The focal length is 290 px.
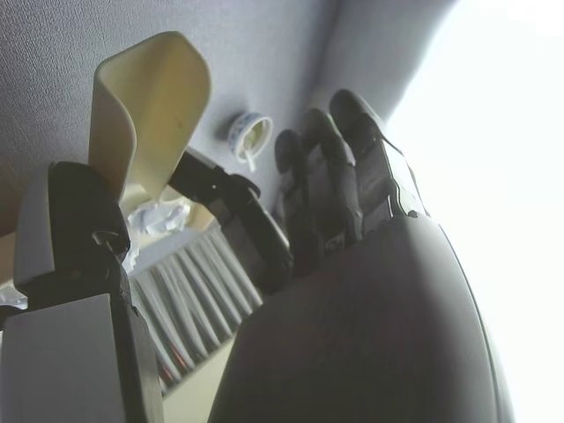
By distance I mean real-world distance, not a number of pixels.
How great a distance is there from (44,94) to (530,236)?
427mm

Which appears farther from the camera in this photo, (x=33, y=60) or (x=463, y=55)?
(x=463, y=55)

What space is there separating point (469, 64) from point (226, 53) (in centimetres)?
19.8

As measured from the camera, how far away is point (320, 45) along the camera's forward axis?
0.272 metres

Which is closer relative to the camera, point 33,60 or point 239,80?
point 33,60

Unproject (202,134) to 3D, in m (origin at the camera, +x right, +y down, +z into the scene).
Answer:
(-0.075, -0.068, 0.218)

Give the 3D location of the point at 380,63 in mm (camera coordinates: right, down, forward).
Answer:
(71, -146, 262)

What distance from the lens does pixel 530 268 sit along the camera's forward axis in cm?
35.4

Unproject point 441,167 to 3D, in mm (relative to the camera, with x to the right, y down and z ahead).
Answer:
(157, -64, 326)

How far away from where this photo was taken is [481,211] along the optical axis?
1.115ft

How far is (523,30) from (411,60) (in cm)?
8.0

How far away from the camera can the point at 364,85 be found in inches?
11.18

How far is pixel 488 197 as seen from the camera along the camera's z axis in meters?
0.324

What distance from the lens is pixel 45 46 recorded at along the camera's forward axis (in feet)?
0.343

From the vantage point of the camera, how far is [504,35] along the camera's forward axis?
215 millimetres

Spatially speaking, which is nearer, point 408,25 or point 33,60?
point 33,60

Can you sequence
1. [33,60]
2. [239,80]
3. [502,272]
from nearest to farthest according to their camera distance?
[33,60]
[239,80]
[502,272]

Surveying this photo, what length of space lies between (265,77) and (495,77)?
19.1cm

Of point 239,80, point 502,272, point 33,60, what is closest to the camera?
point 33,60

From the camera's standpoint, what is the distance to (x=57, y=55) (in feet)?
0.361

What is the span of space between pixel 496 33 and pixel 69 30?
27.0cm

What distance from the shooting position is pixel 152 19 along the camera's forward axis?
0.132 m

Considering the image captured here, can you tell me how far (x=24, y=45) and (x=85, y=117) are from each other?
0.039 meters
